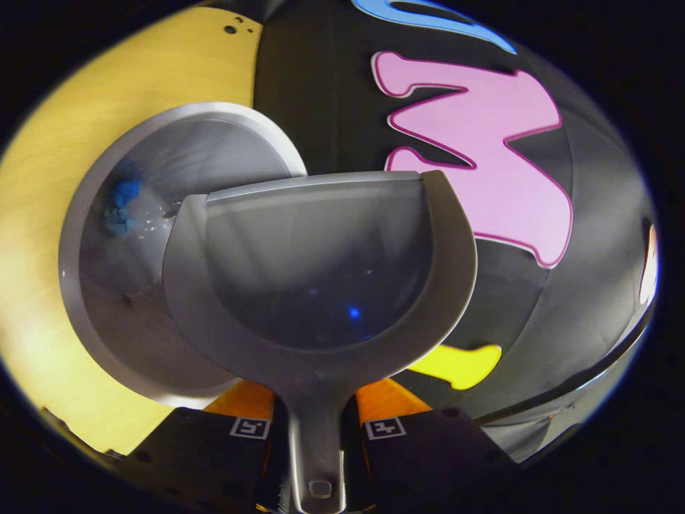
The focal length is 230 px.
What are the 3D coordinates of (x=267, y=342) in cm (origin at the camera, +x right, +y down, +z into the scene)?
(-4.6, 6.2, 13.1)

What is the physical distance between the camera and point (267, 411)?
0.068m

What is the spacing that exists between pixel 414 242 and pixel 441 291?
0.138 feet

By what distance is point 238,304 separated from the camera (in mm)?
136

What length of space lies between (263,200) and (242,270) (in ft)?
0.186

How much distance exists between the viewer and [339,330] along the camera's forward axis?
0.137m

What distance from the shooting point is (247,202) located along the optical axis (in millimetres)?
146

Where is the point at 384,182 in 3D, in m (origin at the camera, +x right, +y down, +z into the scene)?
(0.031, -0.060, 0.153)

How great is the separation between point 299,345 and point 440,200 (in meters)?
0.146

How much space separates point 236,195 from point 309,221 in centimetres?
6.0

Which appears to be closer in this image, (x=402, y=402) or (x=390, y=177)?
(x=402, y=402)

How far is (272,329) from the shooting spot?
0.135 metres

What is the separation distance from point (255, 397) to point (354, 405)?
1.73 inches

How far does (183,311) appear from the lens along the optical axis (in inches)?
4.19

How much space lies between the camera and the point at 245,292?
0.139 meters

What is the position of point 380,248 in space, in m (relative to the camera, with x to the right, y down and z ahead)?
(0.025, -0.007, 0.150)

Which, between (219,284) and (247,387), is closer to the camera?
(247,387)

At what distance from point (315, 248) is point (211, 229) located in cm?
7.7

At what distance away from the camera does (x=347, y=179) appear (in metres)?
0.152

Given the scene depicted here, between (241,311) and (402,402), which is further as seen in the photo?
(241,311)

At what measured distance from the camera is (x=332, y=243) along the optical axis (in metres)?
0.148
